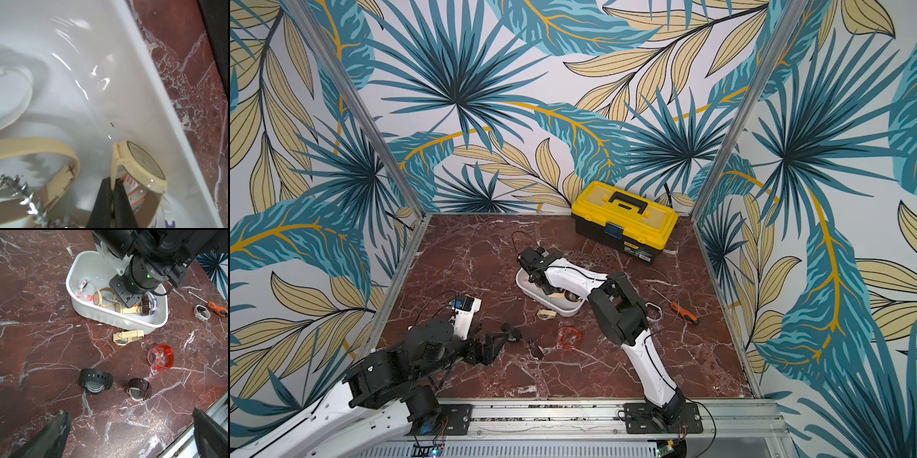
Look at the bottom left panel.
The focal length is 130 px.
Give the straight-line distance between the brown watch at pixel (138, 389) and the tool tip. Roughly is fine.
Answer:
17 centimetres.
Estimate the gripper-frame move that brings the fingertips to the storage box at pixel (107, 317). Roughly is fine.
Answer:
5 centimetres left, 1 centimetre up, 22 centimetres forward.
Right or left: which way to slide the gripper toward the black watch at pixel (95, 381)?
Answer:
Left.
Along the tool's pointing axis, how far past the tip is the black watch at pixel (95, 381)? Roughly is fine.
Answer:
10 centimetres.
